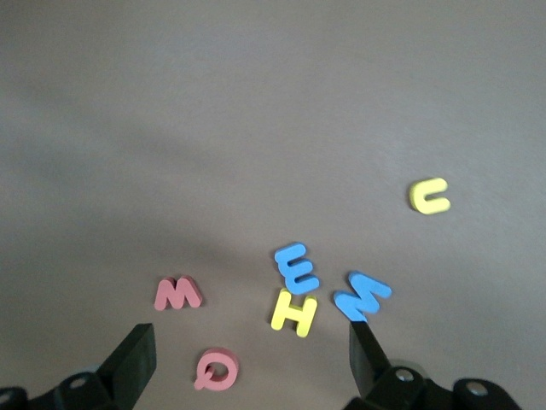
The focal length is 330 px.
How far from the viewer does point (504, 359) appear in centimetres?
25.9

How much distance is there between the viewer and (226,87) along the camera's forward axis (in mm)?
239

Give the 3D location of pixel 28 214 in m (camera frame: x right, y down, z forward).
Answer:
(-0.193, 0.007, 0.256)

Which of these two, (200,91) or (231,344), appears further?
(231,344)

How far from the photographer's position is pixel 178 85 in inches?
9.44

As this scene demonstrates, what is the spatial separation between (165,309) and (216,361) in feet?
0.189

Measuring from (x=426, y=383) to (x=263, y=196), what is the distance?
169 mm

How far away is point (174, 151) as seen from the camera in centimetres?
24.6

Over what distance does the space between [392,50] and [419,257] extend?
0.153 meters

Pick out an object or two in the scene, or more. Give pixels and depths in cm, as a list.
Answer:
- letters [294,290]: 24.9 cm

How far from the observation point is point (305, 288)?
0.249 metres

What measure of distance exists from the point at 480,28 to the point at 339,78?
0.103m

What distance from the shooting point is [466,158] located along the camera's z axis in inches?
9.47

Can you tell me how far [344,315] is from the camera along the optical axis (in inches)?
10.18

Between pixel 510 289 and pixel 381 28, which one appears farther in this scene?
pixel 510 289

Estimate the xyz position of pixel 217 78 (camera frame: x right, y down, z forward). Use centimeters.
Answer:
(-4.2, -9.3, 23.8)

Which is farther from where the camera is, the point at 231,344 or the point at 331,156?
the point at 231,344

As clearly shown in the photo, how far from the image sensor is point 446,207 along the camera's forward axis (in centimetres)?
23.8
